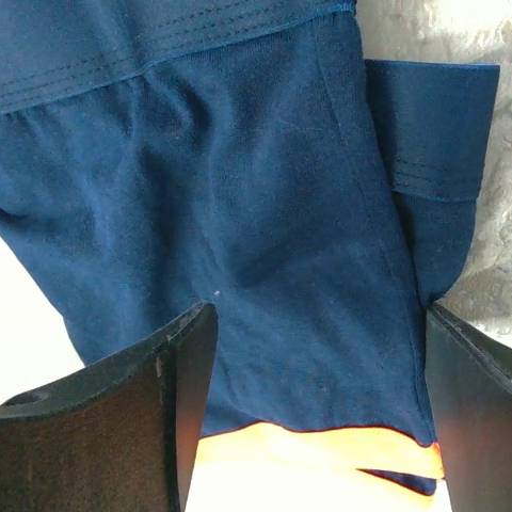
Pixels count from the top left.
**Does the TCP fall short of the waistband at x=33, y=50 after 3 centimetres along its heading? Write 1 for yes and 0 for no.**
1

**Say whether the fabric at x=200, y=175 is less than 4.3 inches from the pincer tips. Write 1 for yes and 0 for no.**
1

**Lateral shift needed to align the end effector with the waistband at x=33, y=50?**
8.5 centimetres to the left, approximately.

